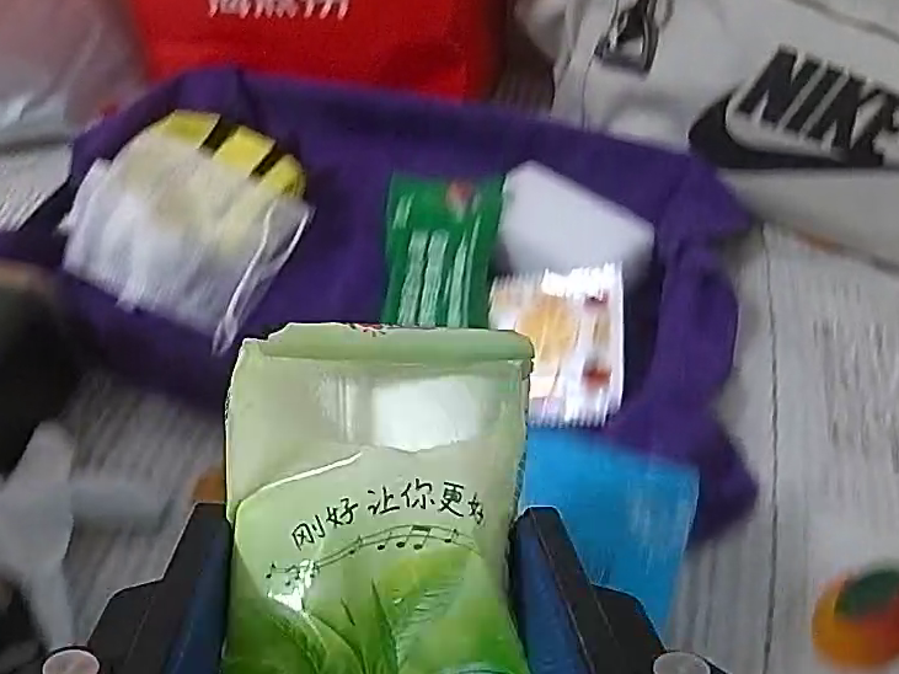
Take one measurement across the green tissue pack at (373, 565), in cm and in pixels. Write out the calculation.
True span ≈ 4.0 cm
Endpoints: (233, 565), (507, 565)
Span in the image = 507 − 233 = 274 px
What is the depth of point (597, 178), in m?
0.38
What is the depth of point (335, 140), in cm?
44.1
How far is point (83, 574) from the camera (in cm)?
27.4
